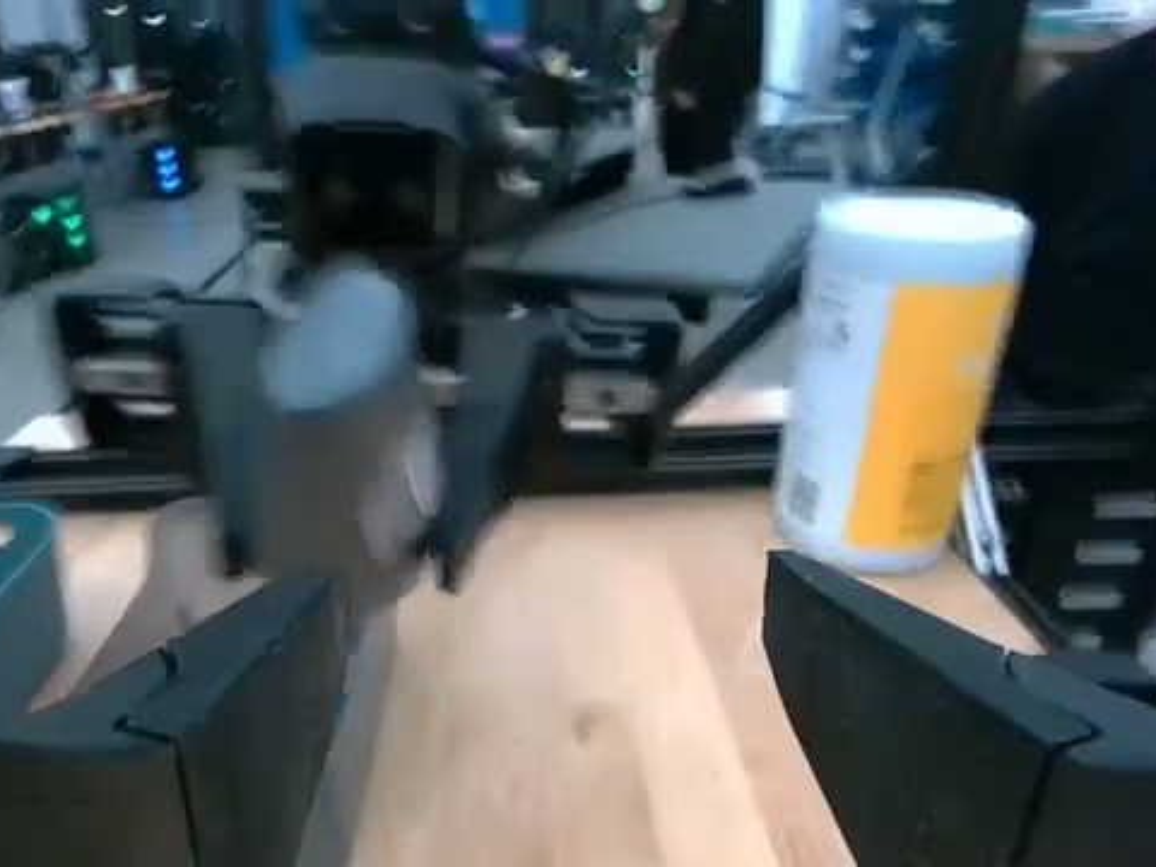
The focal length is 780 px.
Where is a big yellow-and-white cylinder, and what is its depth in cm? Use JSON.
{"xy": [897, 372], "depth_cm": 42.3}
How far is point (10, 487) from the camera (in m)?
0.600
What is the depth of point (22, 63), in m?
4.844
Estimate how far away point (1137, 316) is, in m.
0.608
